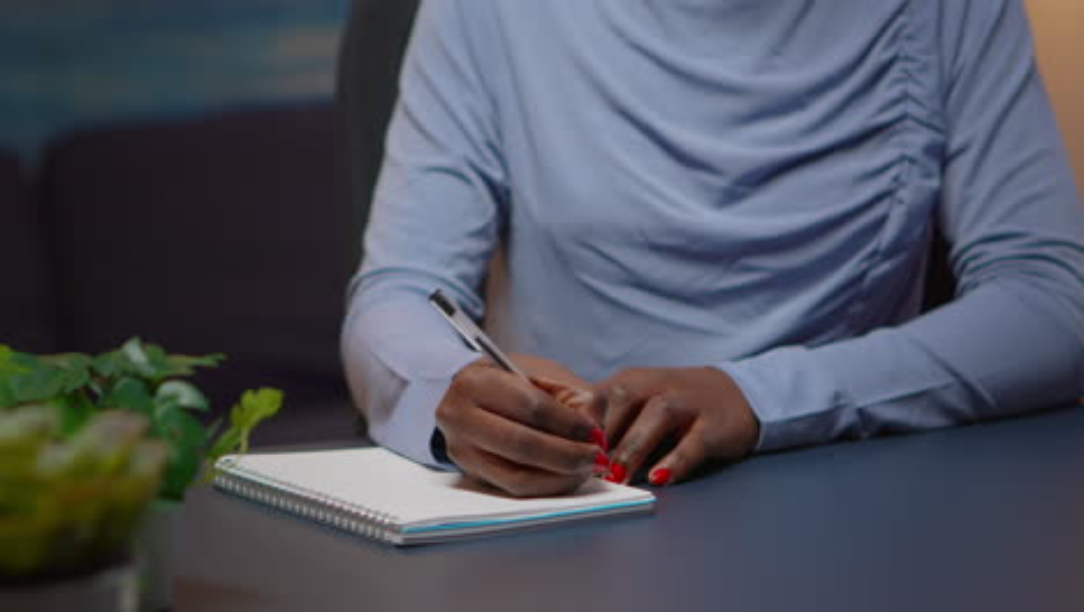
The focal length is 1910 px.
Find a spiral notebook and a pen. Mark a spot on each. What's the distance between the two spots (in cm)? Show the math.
Spiral notebook: at (406, 494), depth ~ 96.3 cm
Pen: at (473, 332), depth ~ 103.4 cm
Gap across the image ~ 8.7 cm
Depth gap = 103.4 - 96.3 = 7.1 cm
Total distance = sqrt(gap across the image**2 + depth gap**2) = sqrt(8.7**2 + 7.1**2) = 11.2 cm
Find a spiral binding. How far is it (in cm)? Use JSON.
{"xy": [306, 504], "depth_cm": 95.5}
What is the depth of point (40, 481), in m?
0.636
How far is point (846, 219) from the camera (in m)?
1.376
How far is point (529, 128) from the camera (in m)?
1.419
